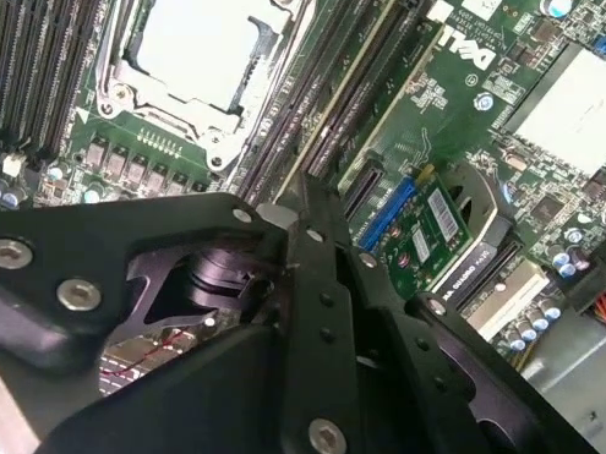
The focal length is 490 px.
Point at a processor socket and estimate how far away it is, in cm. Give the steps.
Position in the image: (208, 26)
Edges: (107, 24), (286, 67)
Apparent span = √((286 − 107)² + (67 − 24)²) = 184 px
True span ≈ 7.8 cm
Distance = focal length × true span / apparent span = 490 × 7.8 / 184 = 20.8 cm
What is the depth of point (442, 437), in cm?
7.4
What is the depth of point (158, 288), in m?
0.103
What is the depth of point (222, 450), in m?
0.064
